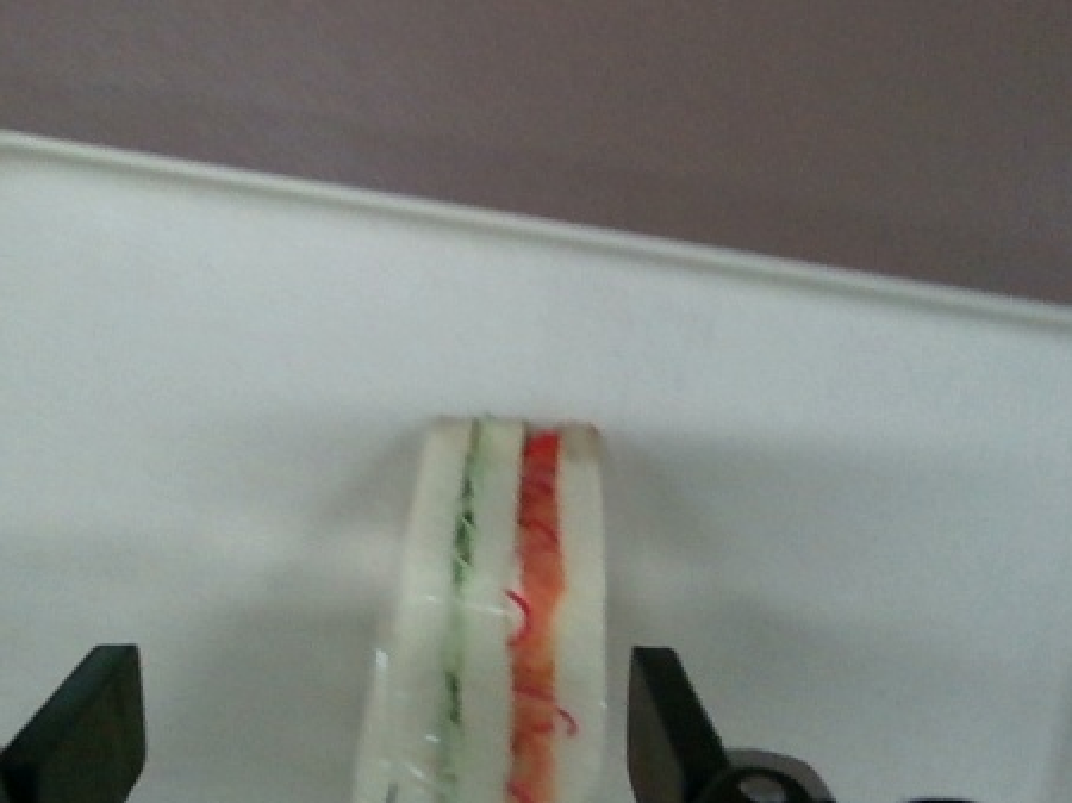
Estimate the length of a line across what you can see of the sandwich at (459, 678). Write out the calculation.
Real size ≈ 5.6 cm
Opposite edges: (372, 671), (607, 691)
Size in pixels = √((607 − 372)² + (691 − 671)²) = 236 px
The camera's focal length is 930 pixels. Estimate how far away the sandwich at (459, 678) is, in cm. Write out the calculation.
Depth = focal length × real size / size in pixels = 930 × 5.6 / 236 = 22.1 cm
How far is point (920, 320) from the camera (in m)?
0.264
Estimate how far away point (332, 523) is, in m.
0.268
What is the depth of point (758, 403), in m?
0.265
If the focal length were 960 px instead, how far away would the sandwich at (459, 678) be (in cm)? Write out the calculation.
Depth = focal length × real size / size in pixels = 960 × 5.6 / 236 = 22.8 cm
